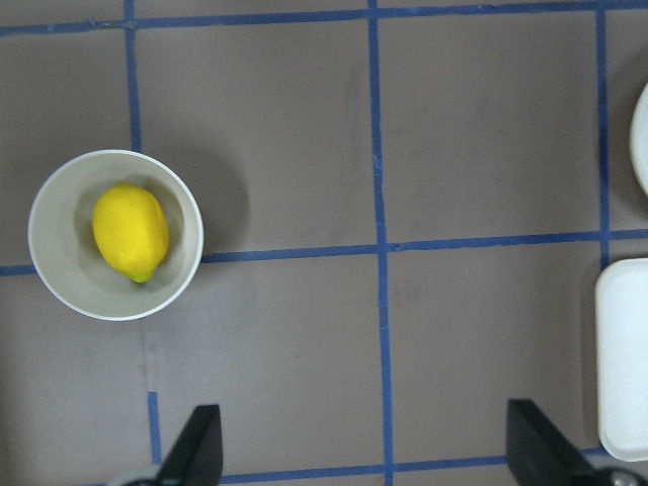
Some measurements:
Determine how far the end effector tips are from the yellow lemon. I need it in cm. No need to be exact. 33
